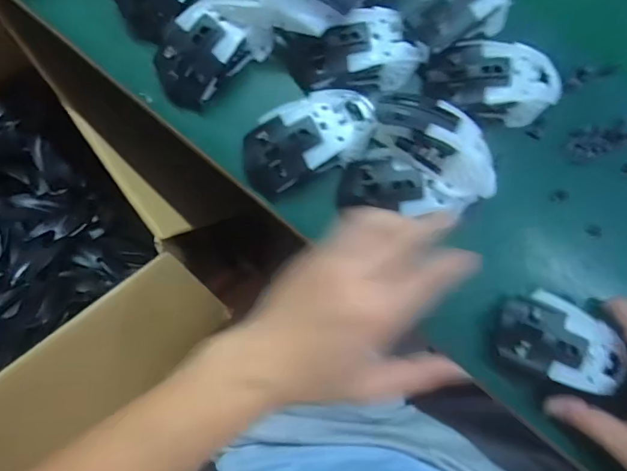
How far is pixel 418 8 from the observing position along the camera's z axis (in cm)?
36.0

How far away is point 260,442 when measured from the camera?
1.399ft

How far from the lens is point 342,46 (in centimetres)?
35.5

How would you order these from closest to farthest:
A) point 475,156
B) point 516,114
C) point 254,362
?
point 254,362 → point 475,156 → point 516,114

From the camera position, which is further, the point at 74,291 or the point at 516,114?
the point at 74,291

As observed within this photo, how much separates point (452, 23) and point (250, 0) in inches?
6.54

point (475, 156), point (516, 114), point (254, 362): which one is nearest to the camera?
point (254, 362)

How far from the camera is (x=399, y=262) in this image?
0.28 metres

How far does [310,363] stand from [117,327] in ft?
0.93

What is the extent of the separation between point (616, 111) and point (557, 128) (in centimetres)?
5.6

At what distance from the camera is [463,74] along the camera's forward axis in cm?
36.5

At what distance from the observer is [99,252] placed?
60.8 centimetres

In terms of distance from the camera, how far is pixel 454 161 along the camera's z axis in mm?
328

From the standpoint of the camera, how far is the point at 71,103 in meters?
0.47

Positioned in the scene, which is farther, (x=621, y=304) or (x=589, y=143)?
(x=589, y=143)

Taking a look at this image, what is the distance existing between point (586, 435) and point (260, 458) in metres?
0.28

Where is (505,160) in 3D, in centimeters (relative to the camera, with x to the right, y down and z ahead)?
(17.9, -7.0, 40.5)

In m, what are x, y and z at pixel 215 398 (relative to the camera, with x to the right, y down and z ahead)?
(-0.058, 0.096, 0.257)

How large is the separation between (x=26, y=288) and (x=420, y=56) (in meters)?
0.57

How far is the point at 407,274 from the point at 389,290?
15 mm

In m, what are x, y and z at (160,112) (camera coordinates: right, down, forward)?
(-0.134, -0.107, 0.378)

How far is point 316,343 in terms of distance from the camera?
0.26m

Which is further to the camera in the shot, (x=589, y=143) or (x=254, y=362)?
(x=589, y=143)
